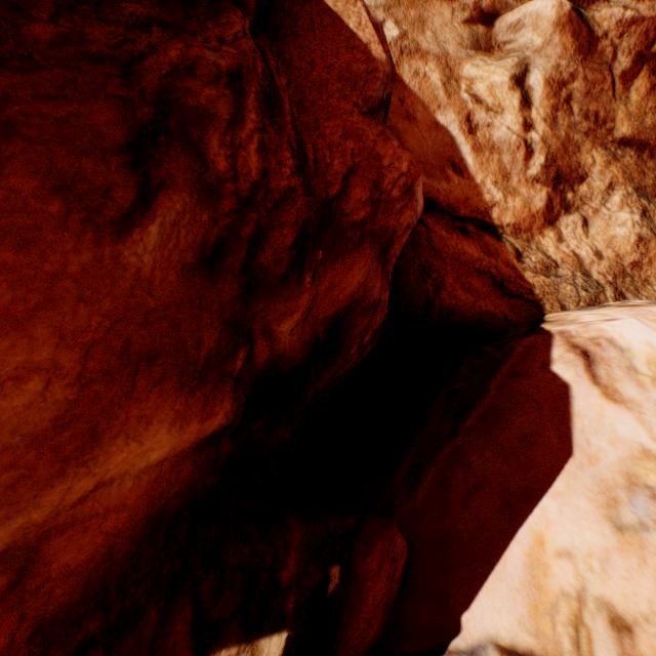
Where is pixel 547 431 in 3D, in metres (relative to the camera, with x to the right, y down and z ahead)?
(3.16, 1.48, 4.71)

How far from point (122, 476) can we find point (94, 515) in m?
0.32

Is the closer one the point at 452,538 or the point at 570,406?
the point at 452,538

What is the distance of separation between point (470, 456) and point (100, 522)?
14.2 ft

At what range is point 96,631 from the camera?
2.15 metres

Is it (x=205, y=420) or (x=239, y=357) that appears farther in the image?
(x=239, y=357)

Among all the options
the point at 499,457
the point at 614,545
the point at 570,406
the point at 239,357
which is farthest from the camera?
the point at 570,406

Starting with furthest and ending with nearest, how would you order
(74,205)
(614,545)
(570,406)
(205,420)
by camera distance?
(570,406) > (614,545) > (205,420) > (74,205)

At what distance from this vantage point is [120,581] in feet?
7.73

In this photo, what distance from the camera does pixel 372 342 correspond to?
5629mm

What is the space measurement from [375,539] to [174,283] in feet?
9.00

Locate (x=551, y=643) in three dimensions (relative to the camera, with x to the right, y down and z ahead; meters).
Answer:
(2.17, 3.05, 3.17)

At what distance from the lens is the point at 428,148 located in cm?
763

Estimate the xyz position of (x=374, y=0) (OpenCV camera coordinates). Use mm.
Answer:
(1016, -7137, 7148)

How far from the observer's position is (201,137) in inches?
108

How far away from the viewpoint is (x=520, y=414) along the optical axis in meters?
4.92

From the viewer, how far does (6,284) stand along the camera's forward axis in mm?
1587

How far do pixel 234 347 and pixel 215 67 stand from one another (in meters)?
2.49

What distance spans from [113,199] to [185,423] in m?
1.66

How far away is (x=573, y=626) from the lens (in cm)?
323

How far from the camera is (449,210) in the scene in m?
7.71

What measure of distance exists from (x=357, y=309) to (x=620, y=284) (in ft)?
26.2

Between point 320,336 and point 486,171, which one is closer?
point 320,336
